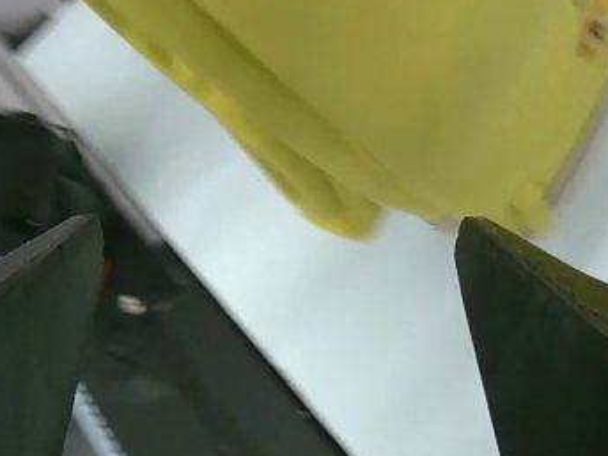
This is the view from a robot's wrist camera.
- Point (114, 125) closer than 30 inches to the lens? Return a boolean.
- True
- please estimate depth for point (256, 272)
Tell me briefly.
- About 19.5 inches.
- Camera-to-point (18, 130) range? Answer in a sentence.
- It's 17.7 inches away.
